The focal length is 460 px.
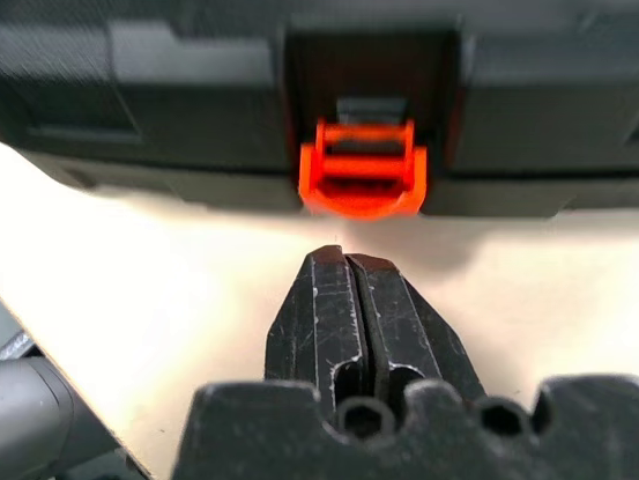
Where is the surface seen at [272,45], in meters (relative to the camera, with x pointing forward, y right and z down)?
(0.095, -0.010, -0.040)

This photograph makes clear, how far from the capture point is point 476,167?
108mm

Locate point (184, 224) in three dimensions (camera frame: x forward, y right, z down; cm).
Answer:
(13.8, -4.1, -0.5)

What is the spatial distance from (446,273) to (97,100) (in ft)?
0.328

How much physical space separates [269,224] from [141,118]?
0.050m

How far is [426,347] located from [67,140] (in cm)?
10.9

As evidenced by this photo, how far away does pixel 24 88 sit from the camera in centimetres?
10.8

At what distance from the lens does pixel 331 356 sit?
2.47 inches

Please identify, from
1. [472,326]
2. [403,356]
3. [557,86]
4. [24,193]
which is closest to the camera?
[403,356]

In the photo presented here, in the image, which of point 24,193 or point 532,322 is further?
point 24,193

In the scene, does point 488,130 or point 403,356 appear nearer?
point 403,356

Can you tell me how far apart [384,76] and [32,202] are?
0.133 metres

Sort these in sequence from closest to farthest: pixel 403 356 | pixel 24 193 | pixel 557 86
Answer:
pixel 403 356 < pixel 557 86 < pixel 24 193

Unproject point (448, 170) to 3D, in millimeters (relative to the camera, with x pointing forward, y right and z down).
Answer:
(111, 31, -17)

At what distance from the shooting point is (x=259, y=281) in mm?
128

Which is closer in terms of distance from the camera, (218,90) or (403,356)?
(403,356)

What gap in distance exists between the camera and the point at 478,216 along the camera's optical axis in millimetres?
131

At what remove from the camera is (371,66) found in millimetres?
99

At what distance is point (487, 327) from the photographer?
0.118 metres

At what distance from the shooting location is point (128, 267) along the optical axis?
133 millimetres

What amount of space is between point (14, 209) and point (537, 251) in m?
0.176

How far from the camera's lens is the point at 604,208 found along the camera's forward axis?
0.129 m
